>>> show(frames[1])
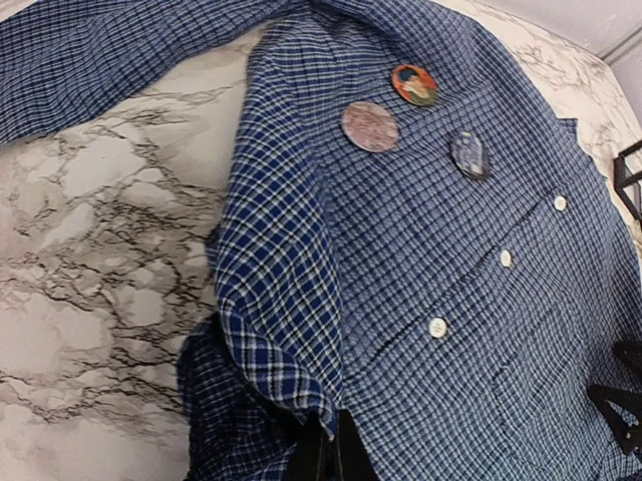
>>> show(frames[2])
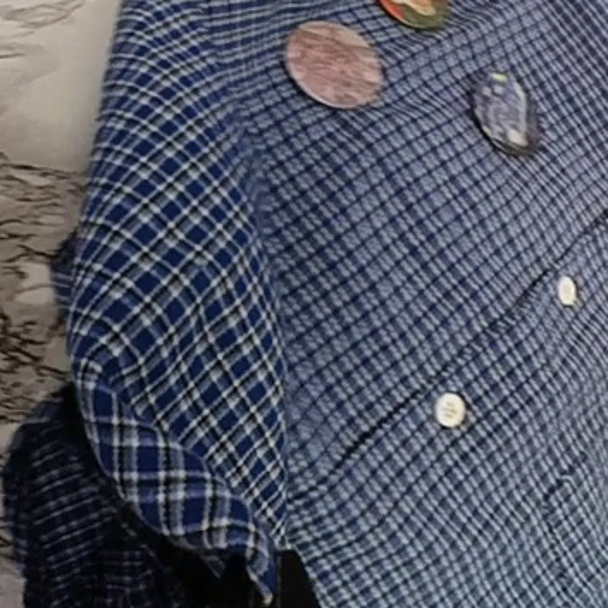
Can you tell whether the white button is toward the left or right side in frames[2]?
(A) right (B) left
A
